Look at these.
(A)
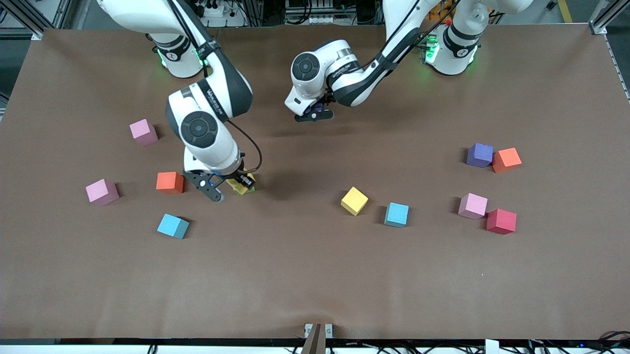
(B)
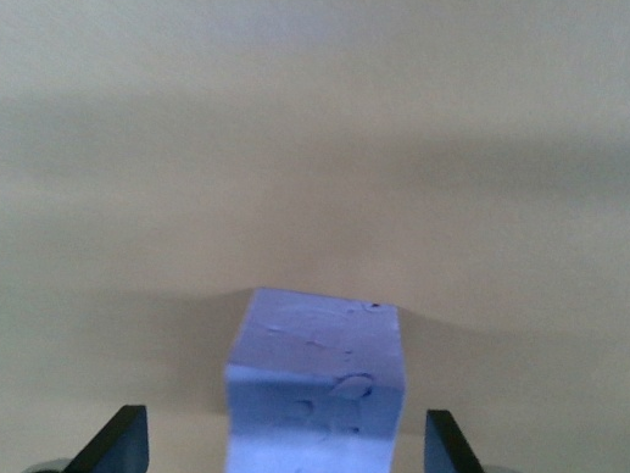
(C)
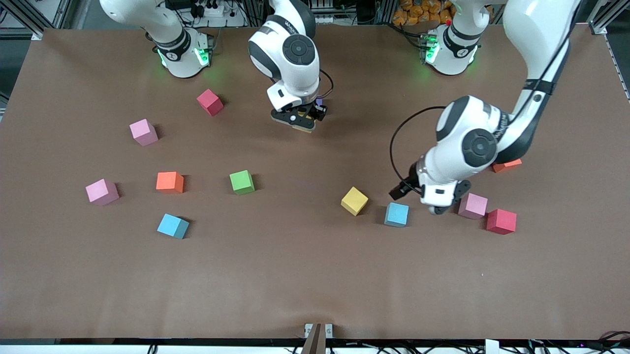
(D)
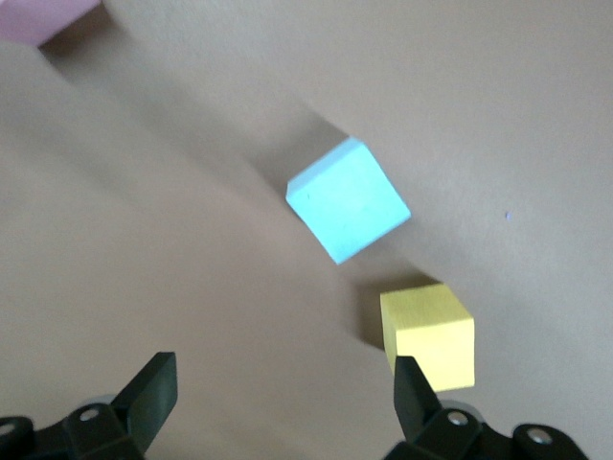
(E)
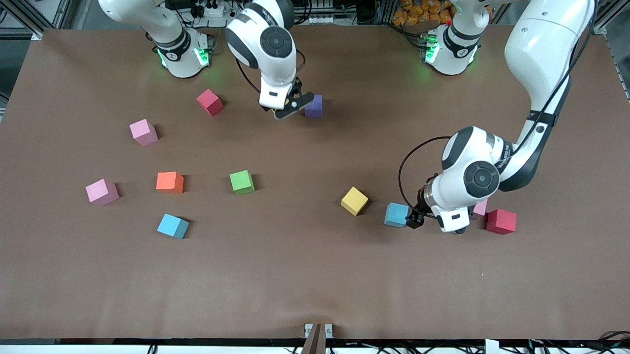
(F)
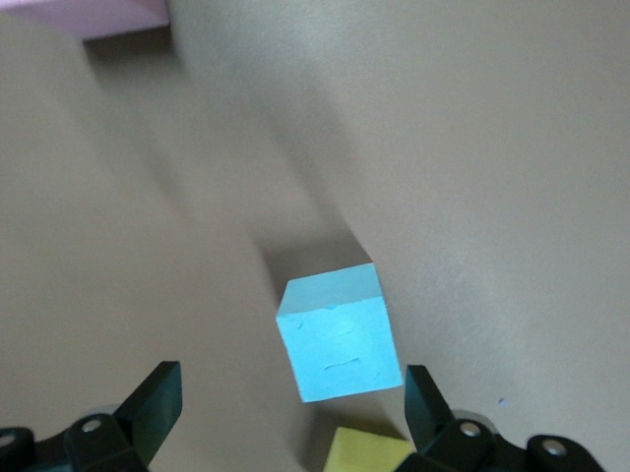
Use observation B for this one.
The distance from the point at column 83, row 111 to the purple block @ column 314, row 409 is fourteen centimetres.
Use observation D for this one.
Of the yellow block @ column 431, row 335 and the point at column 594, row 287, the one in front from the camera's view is the yellow block @ column 431, row 335.
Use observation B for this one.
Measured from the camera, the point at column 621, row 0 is fifteen centimetres away.
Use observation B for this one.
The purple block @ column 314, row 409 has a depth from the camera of sixteen centimetres.
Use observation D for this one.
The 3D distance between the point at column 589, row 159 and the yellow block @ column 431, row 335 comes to nineteen centimetres.
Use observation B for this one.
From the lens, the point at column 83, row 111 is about eighteen centimetres away.
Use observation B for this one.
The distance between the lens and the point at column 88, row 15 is seventeen centimetres.
